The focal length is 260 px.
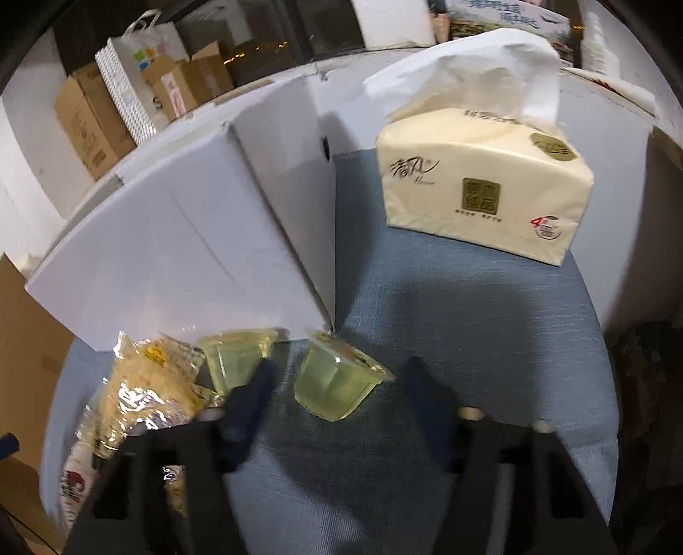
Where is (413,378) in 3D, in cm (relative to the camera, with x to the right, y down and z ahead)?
(3.0, 3.2, 9.6)

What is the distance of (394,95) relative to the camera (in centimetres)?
12.1

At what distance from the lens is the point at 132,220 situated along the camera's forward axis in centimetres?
7.7

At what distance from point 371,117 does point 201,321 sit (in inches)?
10.38

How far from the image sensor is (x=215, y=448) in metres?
0.061

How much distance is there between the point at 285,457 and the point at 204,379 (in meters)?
0.071

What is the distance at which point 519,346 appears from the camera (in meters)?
0.115

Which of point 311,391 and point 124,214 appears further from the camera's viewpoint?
point 311,391

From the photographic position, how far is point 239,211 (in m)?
0.080

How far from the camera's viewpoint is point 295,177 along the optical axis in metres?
0.113

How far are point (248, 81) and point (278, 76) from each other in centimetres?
63.0

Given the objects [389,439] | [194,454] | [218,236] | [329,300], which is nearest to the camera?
[194,454]

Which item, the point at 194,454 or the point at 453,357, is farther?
the point at 453,357

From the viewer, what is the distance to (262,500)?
0.324ft

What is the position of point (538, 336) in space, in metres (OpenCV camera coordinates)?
(0.113, 0.023, 0.114)

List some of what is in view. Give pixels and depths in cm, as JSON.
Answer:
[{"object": "yellow bag", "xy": [145, 393], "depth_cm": 11.1}]

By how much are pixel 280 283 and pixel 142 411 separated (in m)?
0.110

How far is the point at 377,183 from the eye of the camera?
9.10 inches
